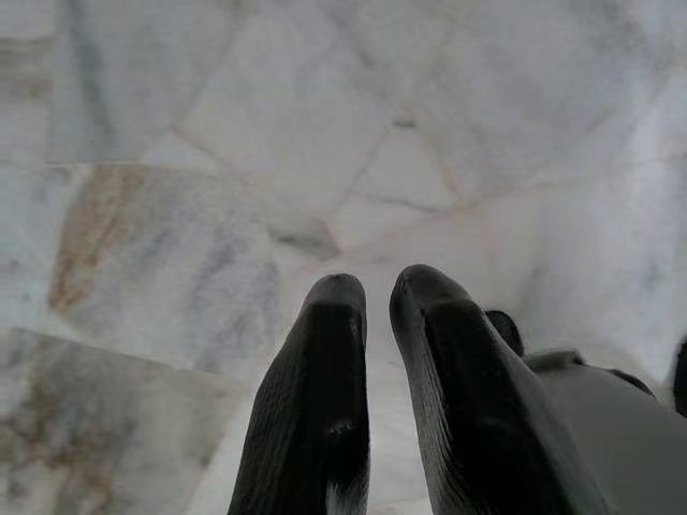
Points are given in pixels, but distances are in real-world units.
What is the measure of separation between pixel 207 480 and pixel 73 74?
31.39 inches

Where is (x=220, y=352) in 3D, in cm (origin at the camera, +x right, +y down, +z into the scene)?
(-20.6, 15.6, 71.2)

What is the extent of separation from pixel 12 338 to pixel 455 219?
81.8 cm

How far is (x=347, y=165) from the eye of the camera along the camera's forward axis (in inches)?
27.38

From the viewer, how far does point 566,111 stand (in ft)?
2.173

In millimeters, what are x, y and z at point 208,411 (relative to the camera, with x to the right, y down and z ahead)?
(-228, 254, 717)

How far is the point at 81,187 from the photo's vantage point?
808 millimetres

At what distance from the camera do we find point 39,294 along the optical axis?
31.21 inches

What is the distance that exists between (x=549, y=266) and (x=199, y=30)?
0.733m

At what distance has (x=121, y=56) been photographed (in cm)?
83.6

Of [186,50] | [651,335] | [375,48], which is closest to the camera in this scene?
[651,335]

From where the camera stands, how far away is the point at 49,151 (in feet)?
2.742

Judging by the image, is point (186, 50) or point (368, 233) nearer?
point (368, 233)

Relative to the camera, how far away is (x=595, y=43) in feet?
2.190

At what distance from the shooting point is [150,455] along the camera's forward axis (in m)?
0.740

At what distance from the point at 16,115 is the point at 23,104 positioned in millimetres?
25

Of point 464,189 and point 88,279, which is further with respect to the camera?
point 88,279

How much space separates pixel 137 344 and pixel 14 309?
10.63 inches

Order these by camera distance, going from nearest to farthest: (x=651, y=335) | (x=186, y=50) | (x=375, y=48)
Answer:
(x=651, y=335) → (x=375, y=48) → (x=186, y=50)

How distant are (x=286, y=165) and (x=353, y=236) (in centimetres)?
16.1

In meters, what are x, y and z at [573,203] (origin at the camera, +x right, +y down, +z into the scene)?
(0.338, -0.080, 0.650)

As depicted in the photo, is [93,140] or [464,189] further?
[93,140]

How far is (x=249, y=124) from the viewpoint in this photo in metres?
0.730
